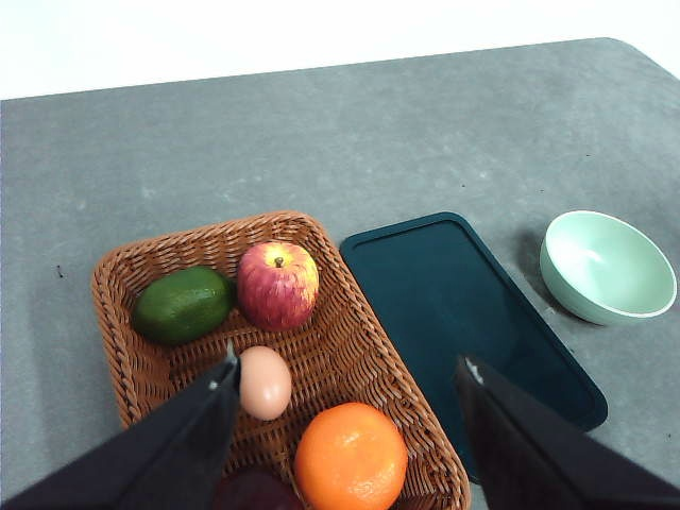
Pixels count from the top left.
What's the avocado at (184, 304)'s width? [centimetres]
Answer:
5.4 centimetres
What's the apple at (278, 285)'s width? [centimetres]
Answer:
6.8 centimetres
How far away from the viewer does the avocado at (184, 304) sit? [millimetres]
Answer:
The camera is 383 millimetres from the avocado at (184, 304).
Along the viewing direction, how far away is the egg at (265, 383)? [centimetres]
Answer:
Around 36.5 centimetres.
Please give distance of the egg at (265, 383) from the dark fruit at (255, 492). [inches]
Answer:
I get 3.3 inches.
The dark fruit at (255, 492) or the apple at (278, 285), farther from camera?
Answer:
The apple lies farther out.
